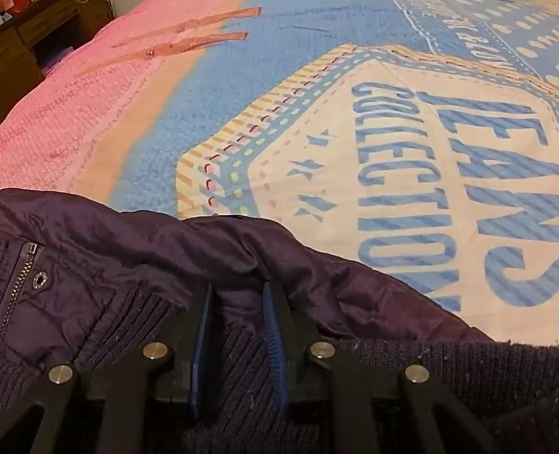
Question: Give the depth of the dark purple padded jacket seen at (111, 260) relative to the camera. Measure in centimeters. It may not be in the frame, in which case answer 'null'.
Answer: 13.6 centimeters

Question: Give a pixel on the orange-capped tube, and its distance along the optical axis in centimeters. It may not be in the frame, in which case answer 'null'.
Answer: null

